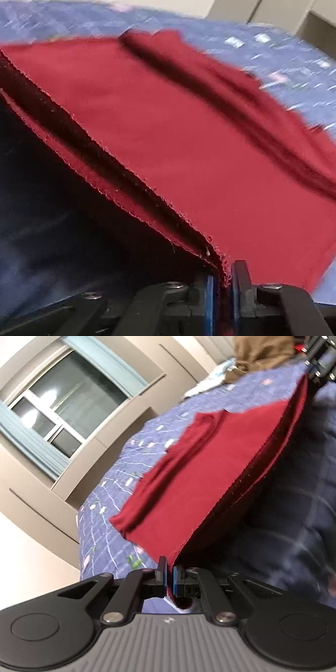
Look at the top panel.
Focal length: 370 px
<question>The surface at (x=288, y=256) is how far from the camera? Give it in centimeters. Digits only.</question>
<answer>25.2</answer>
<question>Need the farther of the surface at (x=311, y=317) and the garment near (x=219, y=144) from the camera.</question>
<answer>garment near (x=219, y=144)</answer>
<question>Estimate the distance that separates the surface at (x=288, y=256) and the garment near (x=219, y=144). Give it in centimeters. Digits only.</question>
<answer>15.5</answer>
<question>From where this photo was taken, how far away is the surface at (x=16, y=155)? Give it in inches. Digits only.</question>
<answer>9.7</answer>
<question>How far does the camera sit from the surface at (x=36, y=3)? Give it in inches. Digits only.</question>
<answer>22.2</answer>
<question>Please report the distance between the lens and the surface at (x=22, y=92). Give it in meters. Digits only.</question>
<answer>0.174</answer>
